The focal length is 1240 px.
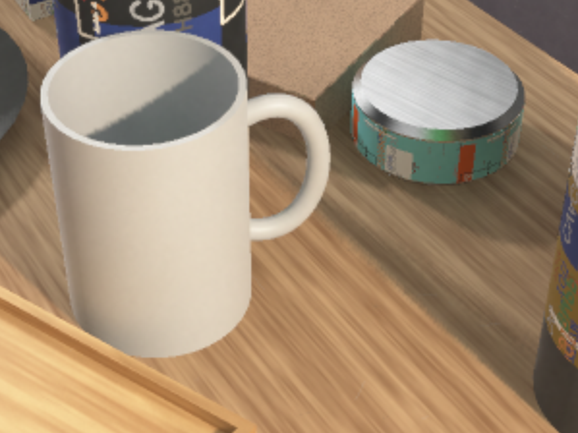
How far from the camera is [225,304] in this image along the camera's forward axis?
528mm

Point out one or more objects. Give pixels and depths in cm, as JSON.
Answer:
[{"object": "mug", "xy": [163, 200], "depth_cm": 47.3}]

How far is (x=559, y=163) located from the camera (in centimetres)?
63.0

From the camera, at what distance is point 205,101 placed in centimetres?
52.9

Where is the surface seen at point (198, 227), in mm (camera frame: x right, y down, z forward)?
(-36, 4, 489)

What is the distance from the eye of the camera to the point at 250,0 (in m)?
0.690

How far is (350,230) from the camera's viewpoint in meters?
0.591

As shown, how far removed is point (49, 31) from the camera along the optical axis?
0.721 m

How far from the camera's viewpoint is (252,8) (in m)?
0.683

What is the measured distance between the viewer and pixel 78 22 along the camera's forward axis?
0.528 metres
